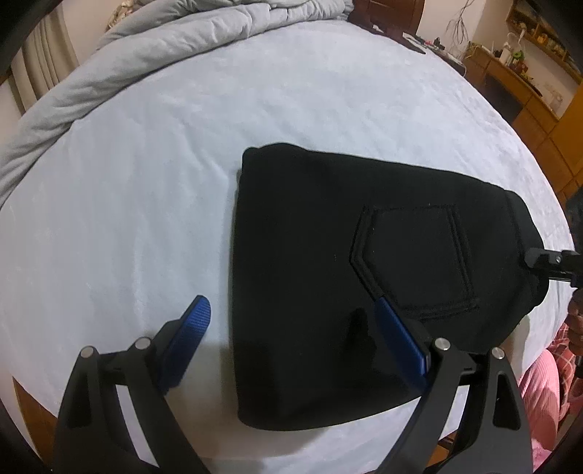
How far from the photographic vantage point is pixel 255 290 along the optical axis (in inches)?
5.59

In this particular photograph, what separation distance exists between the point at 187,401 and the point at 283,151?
0.228 metres

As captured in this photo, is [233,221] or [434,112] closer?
[233,221]

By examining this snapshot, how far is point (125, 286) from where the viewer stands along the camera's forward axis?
0.159 m

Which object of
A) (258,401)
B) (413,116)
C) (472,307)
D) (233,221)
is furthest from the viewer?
(413,116)

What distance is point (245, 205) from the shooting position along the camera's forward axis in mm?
172

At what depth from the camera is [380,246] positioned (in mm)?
155

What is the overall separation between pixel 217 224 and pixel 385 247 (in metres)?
0.146

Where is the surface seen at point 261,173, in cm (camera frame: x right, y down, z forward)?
(-2.6, -5.5, 17.8)

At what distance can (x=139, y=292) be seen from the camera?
0.161 meters

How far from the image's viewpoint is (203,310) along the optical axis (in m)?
0.102

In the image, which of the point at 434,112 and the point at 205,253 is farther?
the point at 434,112

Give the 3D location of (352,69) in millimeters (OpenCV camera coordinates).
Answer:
(148, -423, 425)

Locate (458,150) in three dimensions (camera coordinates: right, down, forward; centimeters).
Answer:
(32.0, -17.2, 31.9)

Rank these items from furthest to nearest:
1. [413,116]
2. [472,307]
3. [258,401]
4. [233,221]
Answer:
[413,116]
[233,221]
[472,307]
[258,401]

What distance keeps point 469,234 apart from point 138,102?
53.8cm

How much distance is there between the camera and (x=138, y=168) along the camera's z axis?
0.217 metres

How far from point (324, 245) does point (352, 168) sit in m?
0.079

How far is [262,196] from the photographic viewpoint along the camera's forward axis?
16.9 centimetres

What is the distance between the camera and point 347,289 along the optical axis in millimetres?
140

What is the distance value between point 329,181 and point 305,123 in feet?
0.534

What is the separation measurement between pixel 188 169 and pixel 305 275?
0.596ft
